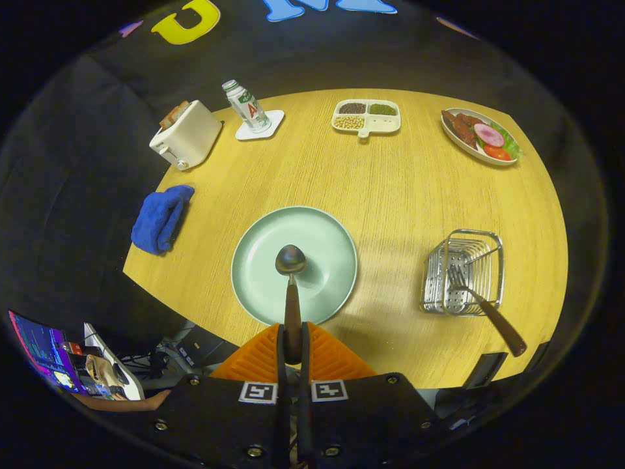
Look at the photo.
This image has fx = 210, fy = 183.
Am I right that the holder at pixel (467,270) is closer to the camera than the plate at pixel (323,234), or not? Return a boolean. true
Am I right that point (387,350) is closer to the camera than point (143,325), or not? Return a boolean. true
Am I right that the coaster at pixel (266,127) is closer to the camera than the table at pixel (407,189), or not? Return a boolean. false
